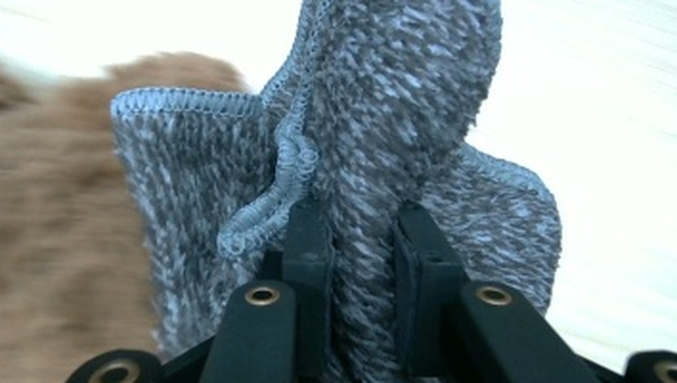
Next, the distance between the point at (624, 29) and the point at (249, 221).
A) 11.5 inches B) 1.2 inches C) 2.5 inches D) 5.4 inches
A) 11.5 inches
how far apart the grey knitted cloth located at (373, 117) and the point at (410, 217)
0.9 inches.
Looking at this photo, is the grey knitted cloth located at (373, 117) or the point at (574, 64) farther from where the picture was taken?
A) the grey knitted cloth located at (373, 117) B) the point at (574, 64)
B) the point at (574, 64)
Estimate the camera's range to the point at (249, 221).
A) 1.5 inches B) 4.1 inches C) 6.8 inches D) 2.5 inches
B) 4.1 inches
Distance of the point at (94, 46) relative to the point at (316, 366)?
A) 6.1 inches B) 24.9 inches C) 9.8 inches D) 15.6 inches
C) 9.8 inches
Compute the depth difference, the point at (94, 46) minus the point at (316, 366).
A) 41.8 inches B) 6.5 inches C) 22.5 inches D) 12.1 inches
B) 6.5 inches
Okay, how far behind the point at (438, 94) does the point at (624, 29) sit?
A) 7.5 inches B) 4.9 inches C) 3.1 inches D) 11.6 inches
A) 7.5 inches
